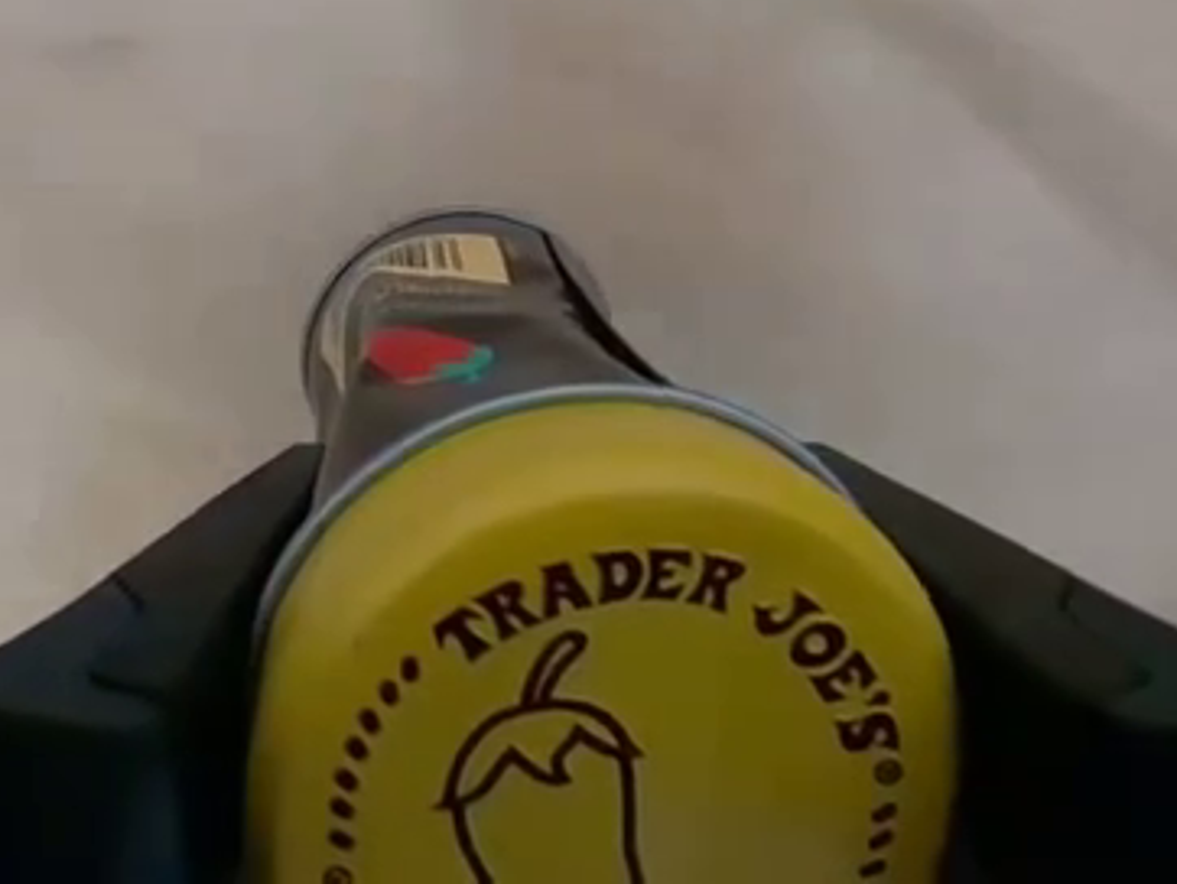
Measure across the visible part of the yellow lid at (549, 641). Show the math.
Real size ≈ 4.5 cm
Edge pixels: (268, 641), (944, 641)
Size in the image = 944 − 268 = 676 px
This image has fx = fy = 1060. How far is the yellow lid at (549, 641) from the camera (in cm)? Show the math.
Distance from the camera = focal length × real size / size in the image = 1060 × 4.5 / 676 = 7.1 cm
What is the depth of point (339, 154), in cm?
19.6
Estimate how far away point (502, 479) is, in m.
0.067
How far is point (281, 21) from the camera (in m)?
0.190
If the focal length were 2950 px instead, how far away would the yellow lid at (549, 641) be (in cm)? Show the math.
Distance from the camera = focal length × real size / size in the image = 2950 × 4.5 / 676 = 19.6 cm
